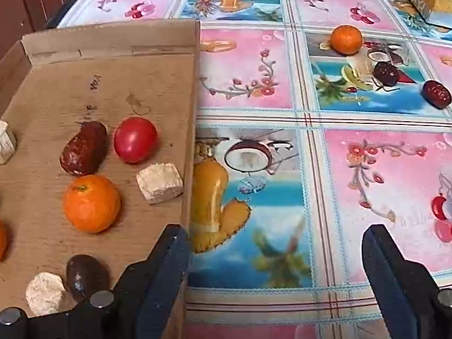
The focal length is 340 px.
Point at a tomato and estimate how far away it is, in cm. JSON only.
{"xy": [134, 136], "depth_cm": 21.3}
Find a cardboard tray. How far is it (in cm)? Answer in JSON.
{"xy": [113, 71], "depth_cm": 29.5}
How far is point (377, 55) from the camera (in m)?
0.35
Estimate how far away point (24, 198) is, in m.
0.19
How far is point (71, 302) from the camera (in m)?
0.14
